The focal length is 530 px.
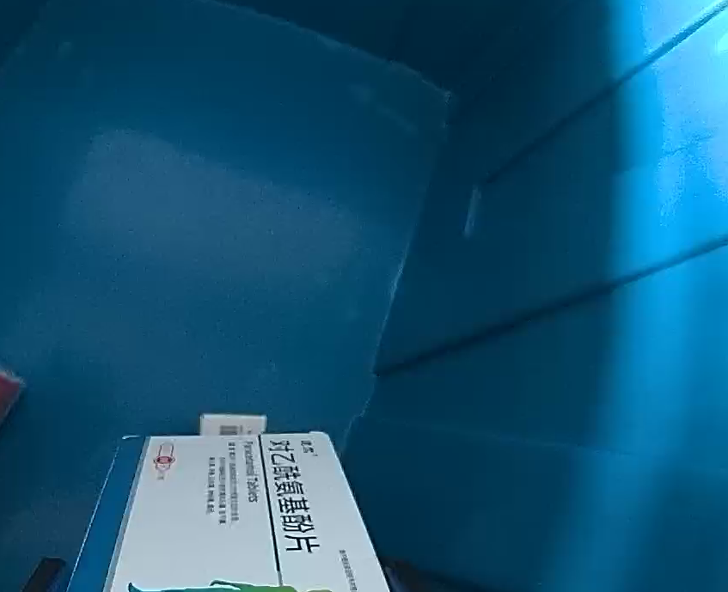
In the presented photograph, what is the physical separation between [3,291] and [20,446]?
0.086 m

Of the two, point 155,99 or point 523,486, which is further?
point 155,99

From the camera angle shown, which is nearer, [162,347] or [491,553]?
[491,553]

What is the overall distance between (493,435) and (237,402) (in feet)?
0.454

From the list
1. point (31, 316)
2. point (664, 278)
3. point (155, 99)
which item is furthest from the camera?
point (155, 99)

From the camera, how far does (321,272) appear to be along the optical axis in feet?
0.966

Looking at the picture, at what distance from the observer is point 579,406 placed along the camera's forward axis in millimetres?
145

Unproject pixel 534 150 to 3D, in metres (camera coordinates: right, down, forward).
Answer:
(0.082, -0.070, 0.236)

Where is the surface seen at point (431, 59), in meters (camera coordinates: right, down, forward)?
(0.057, -0.171, 0.356)

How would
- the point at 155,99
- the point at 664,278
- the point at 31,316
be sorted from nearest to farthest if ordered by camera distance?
the point at 664,278
the point at 31,316
the point at 155,99

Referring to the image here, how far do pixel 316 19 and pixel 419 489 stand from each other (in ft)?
1.019

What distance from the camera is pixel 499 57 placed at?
0.319m

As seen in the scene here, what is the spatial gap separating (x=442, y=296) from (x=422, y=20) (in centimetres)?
20.8

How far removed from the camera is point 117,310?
0.255 meters

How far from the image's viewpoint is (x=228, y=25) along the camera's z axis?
0.326 meters

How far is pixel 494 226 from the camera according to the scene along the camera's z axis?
0.244 metres

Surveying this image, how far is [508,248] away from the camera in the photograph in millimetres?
225

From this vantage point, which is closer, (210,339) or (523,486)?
(523,486)

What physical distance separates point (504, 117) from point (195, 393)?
0.225 meters

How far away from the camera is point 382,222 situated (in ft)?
1.035

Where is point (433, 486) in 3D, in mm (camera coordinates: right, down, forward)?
(29, 71, 195)

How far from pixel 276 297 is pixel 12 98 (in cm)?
21.6

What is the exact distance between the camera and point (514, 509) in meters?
0.148
